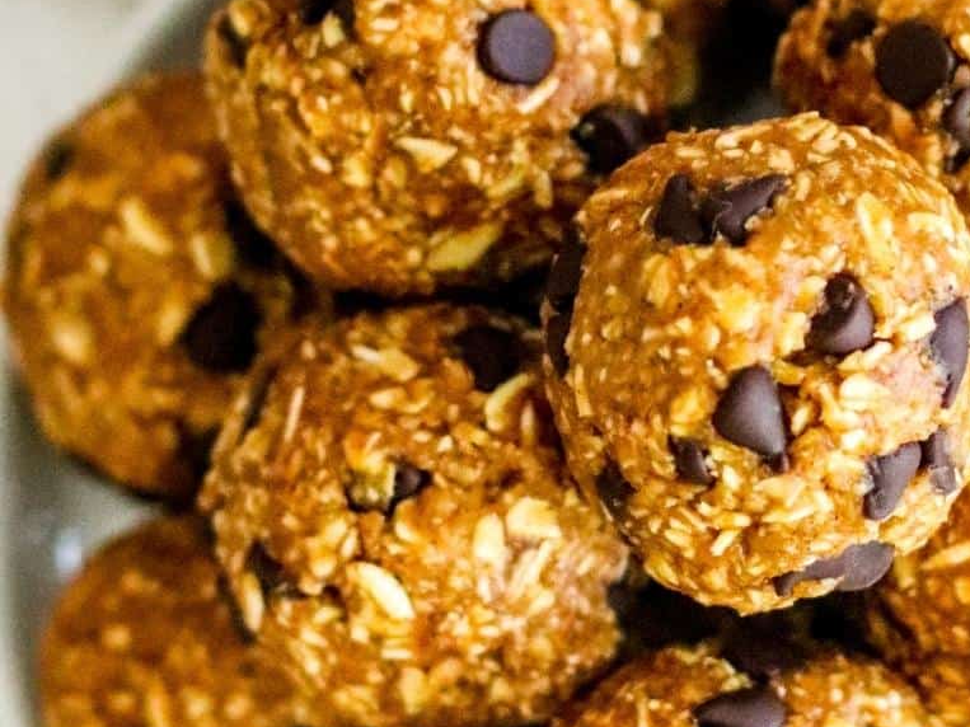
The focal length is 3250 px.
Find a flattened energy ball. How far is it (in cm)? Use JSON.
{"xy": [772, 359], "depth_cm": 25.8}
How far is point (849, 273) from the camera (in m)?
0.258
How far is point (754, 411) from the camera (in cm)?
25.6
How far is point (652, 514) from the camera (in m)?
0.265
